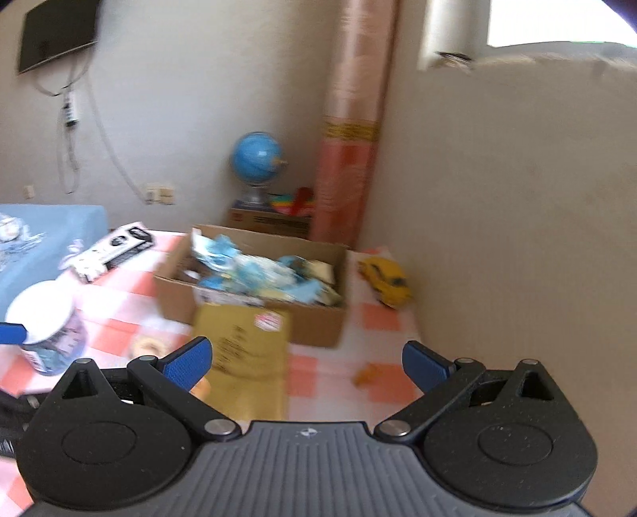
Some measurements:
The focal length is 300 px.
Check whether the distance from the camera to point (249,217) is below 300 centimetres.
yes
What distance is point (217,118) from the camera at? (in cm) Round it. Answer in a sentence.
I'd say 110 centimetres.
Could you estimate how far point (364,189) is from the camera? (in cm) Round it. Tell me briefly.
Looks like 88 centimetres.
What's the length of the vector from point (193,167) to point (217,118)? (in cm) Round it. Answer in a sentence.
It comes to 26 centimetres.
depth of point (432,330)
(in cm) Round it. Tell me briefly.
35 centimetres.
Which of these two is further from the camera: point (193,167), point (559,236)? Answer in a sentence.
I'd go with point (193,167).
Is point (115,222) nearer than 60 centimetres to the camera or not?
no
